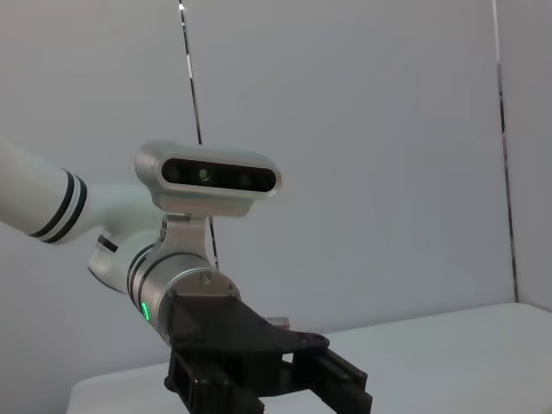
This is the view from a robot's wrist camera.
I'd like the distance from the camera to the spot at pixel (72, 318).
A) 845 mm
B) 545 mm

A

Which one is deeper in the image, the spot at pixel (426, 411) or the spot at pixel (352, 220)?
A) the spot at pixel (426, 411)
B) the spot at pixel (352, 220)

B

distance from camera to the spot at pixel (344, 106)?
A) 444 mm
B) 899 mm

B

How far is the spot at pixel (452, 397) from where the picture was taken?
A) 1832 mm
B) 3060 mm
C) 656 mm
D) 1096 mm

C

How far back from the lens is the spot at pixel (367, 244)?
A) 922 mm
B) 1374 mm
C) 619 mm
D) 415 mm

A

